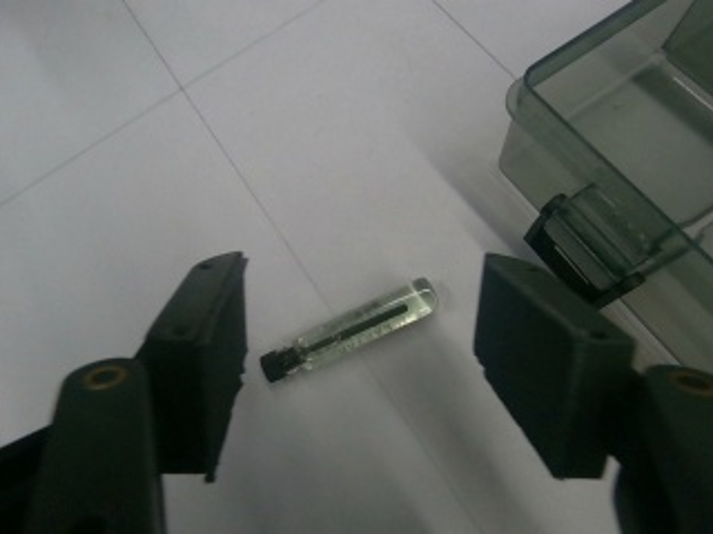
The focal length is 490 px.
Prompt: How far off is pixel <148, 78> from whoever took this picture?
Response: Approx. 177 millimetres

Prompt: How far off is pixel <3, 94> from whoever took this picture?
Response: Approx. 181 millimetres

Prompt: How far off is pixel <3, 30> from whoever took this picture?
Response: Approx. 191 millimetres

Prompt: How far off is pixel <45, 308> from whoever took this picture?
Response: Approx. 152 millimetres

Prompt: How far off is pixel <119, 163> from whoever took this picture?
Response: Approx. 166 millimetres

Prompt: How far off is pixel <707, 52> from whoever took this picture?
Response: Approx. 148 millimetres

